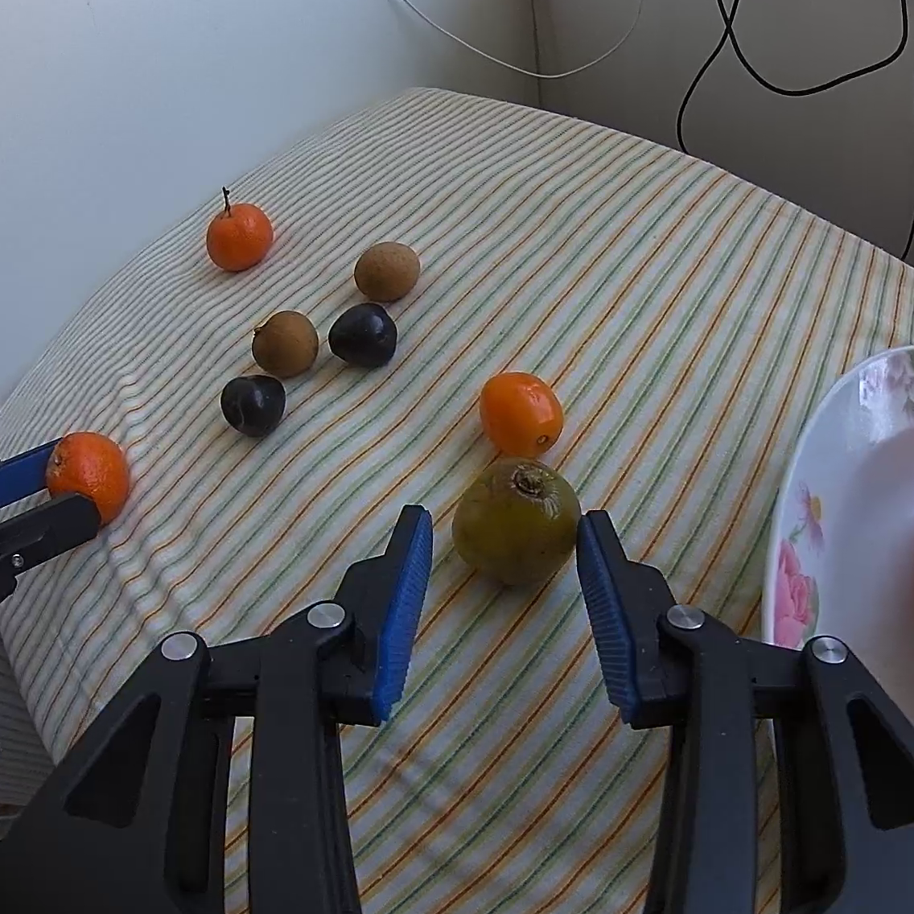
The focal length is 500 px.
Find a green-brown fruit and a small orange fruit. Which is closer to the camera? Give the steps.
Green-brown fruit: at (516, 519), depth: about 11.1 cm
Small orange fruit: at (520, 409), depth: about 14.5 cm
Compare the depths: 11.1 < 14.5
Closer: green-brown fruit
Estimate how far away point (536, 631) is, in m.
0.122
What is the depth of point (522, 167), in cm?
25.4
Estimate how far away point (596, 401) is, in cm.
16.5
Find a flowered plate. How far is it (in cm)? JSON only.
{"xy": [878, 450], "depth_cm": 12.2}
